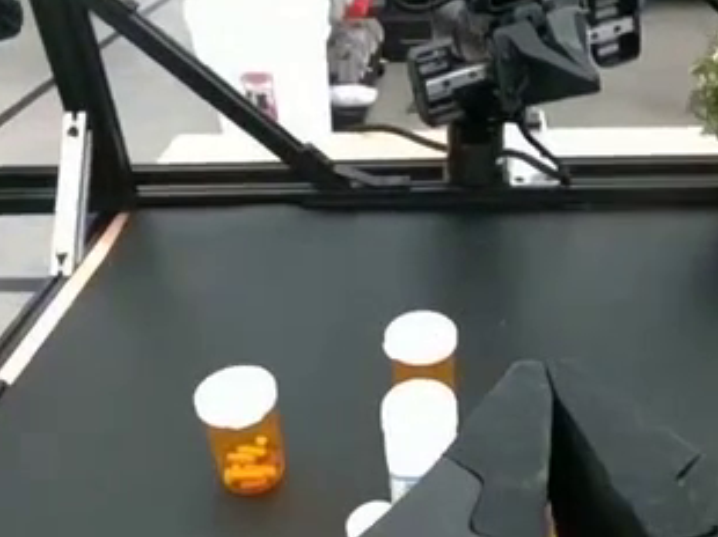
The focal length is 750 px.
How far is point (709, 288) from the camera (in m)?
0.620
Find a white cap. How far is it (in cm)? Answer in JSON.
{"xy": [237, 394], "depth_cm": 43.0}
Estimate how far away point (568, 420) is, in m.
0.085
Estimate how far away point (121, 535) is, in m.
0.426
